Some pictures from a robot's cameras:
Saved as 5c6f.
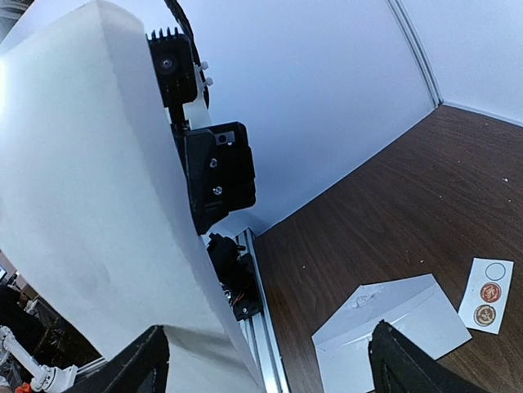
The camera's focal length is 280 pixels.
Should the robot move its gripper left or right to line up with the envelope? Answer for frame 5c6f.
right
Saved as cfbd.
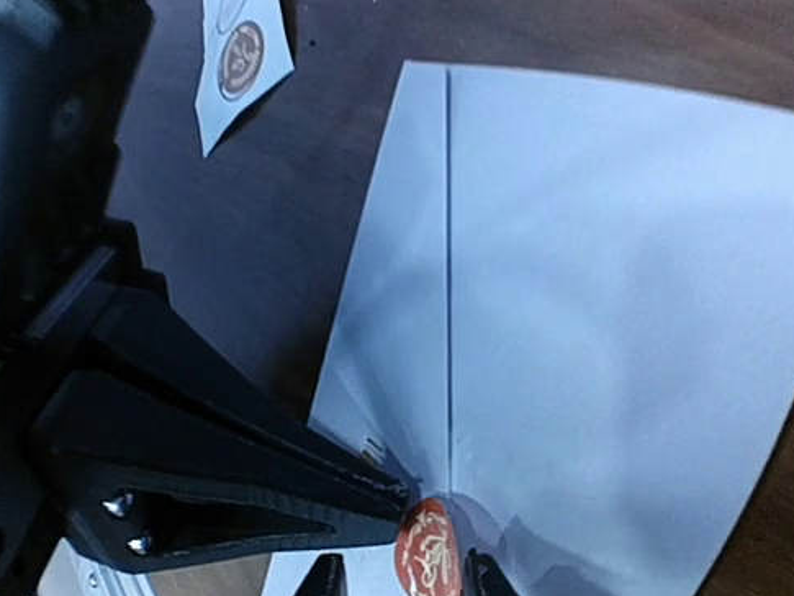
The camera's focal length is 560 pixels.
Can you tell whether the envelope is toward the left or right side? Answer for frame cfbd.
right
